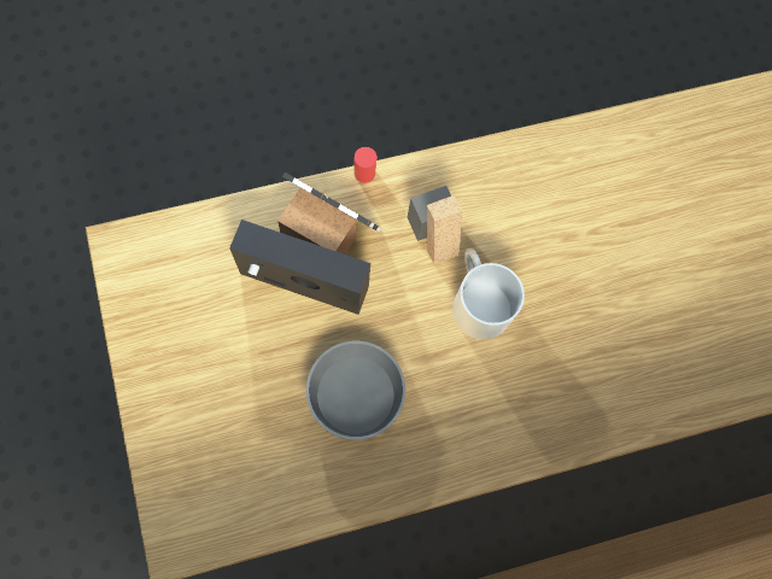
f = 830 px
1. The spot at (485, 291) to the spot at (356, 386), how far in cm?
23.3
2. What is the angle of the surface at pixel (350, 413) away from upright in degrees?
90
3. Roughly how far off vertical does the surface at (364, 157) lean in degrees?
90
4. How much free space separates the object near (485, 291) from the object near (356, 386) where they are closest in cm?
11.1
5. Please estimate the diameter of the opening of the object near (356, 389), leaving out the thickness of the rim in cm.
12.5
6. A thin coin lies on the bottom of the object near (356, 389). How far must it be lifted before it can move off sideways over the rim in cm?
4.9
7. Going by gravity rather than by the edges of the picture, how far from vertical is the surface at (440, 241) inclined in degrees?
13
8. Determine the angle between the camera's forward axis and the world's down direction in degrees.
16
